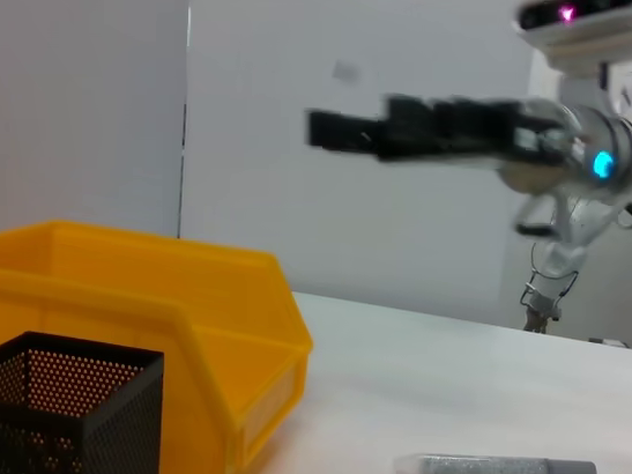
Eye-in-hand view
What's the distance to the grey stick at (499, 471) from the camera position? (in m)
0.455 m
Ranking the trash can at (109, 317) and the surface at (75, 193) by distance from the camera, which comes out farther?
the surface at (75, 193)
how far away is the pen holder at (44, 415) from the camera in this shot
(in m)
0.259 m
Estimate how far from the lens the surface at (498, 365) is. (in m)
0.659 m
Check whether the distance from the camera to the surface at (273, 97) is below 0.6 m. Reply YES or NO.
NO
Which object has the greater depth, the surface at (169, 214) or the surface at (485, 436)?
the surface at (169, 214)
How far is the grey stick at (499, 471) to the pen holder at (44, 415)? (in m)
0.303 m
